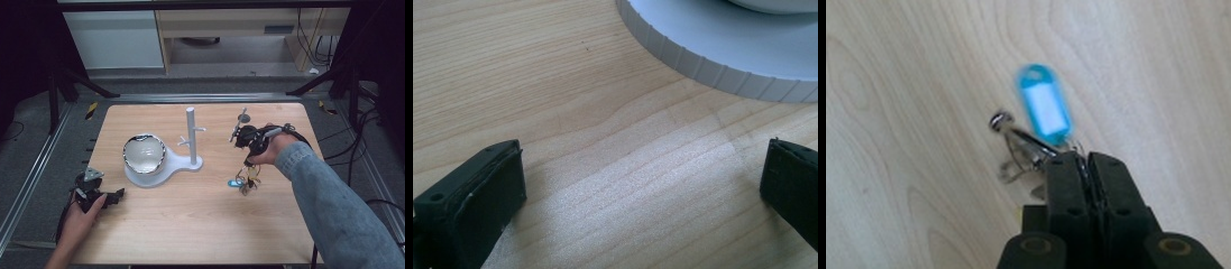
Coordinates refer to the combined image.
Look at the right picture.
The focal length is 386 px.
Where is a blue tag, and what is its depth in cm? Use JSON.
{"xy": [1044, 110], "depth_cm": 22.6}
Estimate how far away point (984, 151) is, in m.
0.227
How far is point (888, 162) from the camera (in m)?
0.224
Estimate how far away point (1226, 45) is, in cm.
22.6
